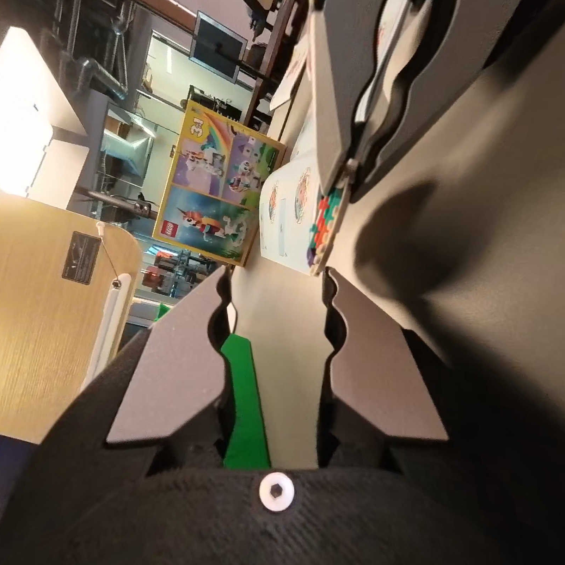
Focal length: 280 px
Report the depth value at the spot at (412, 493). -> 4.8 centimetres
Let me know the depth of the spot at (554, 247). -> 8.3 centimetres
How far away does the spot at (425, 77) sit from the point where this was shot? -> 10.6 centimetres
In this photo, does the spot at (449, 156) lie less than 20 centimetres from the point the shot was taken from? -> yes
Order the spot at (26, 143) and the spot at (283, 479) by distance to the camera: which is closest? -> the spot at (283, 479)
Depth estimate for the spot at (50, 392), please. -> 40.1 centimetres
